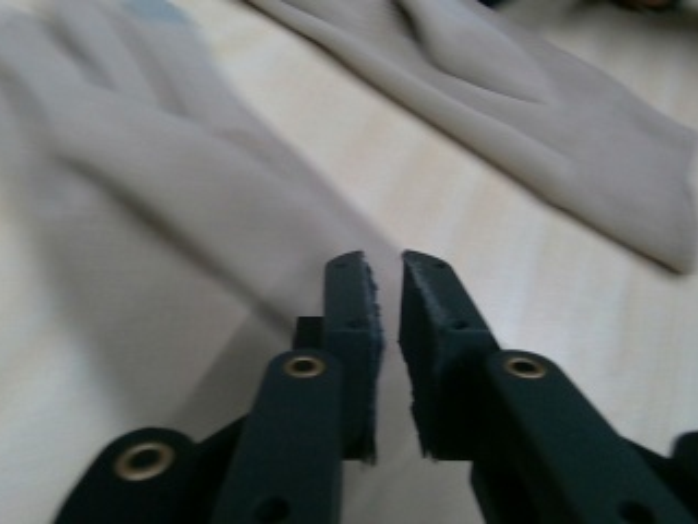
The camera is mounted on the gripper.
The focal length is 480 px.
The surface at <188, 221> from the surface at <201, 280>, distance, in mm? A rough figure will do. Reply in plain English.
That's roughly 18 mm.
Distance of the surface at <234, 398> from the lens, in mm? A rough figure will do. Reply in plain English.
Somewhere near 125 mm.
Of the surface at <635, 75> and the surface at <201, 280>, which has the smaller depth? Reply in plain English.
The surface at <201, 280> is closest.
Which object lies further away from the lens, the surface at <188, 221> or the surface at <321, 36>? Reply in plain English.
Probably the surface at <321, 36>.
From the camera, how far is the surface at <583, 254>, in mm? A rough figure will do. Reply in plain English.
About 178 mm from the camera.
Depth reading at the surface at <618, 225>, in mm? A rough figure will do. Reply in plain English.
Looks like 187 mm.
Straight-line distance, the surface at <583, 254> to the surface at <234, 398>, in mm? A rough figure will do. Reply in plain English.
Just about 135 mm.
